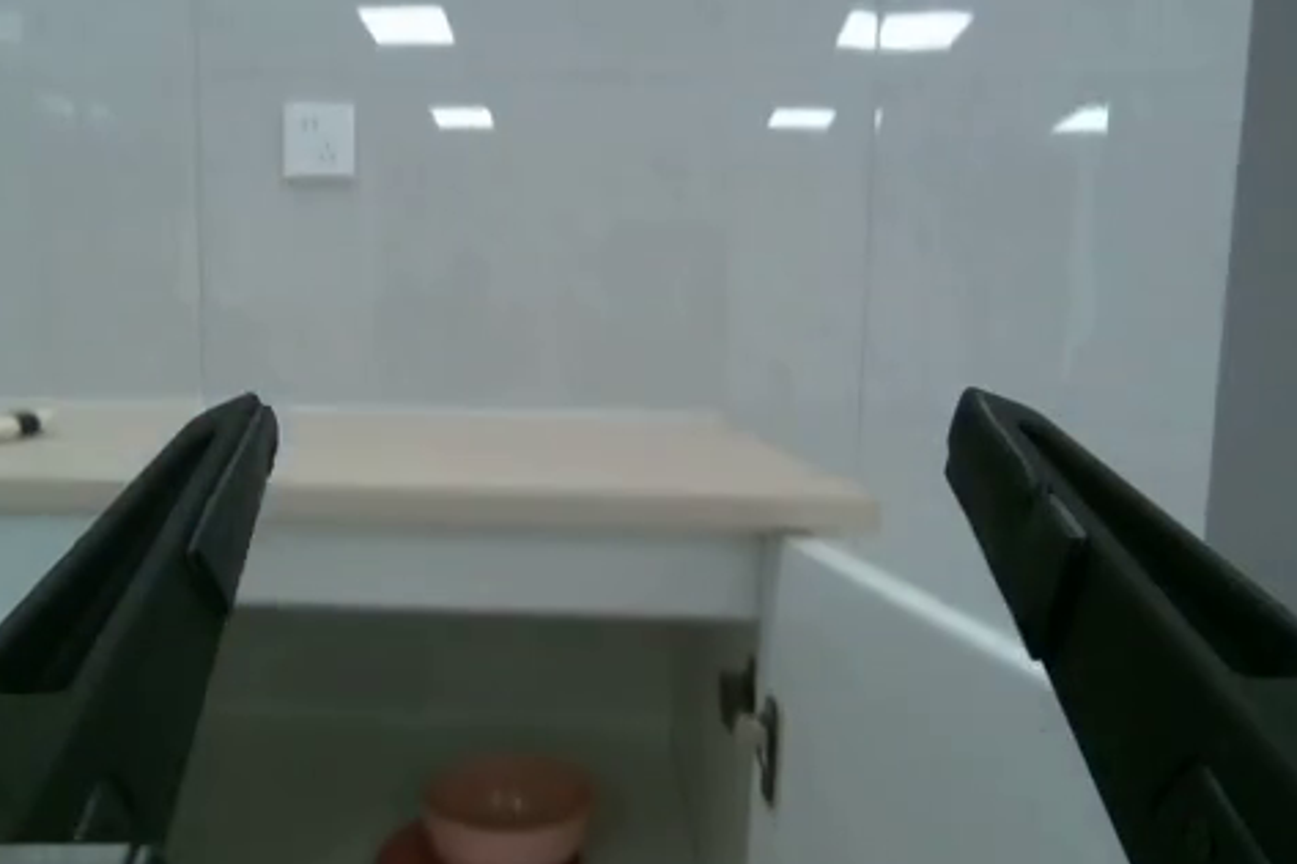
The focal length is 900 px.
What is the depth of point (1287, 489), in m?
1.106
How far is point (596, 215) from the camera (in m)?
1.056
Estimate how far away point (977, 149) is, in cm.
102.3
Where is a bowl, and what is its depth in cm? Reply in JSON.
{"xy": [511, 799], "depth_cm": 76.3}
